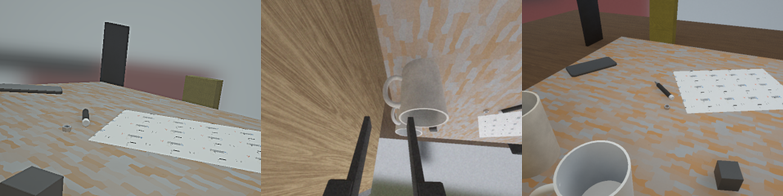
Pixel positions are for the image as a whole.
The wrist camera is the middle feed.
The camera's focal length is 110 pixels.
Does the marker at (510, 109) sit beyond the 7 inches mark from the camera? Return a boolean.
True
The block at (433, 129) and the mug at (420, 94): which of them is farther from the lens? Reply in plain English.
Probably the block.
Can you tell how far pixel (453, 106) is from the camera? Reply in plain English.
I'd say 14.2 inches.
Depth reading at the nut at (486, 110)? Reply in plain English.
Its depth is about 13.8 inches.
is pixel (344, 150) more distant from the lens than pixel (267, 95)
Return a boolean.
True
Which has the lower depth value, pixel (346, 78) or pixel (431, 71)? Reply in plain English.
Pixel (431, 71), I think.
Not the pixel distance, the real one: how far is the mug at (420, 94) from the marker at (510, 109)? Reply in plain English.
Estimated: 13.7 inches.
